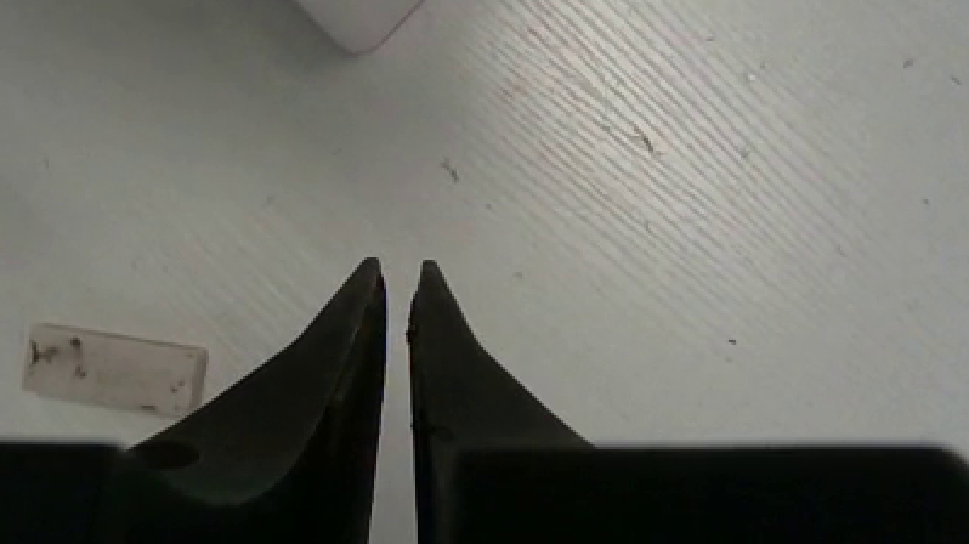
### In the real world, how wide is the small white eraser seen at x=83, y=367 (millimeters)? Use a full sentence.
A gripper closing on the small white eraser seen at x=83, y=367 needs an opening of about 23 millimeters.

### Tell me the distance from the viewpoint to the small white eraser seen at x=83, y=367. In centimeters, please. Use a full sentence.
The depth of the small white eraser seen at x=83, y=367 is 30 centimeters.

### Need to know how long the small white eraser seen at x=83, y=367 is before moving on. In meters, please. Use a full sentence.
The true length of the small white eraser seen at x=83, y=367, not its pixel size, is 0.06 meters.

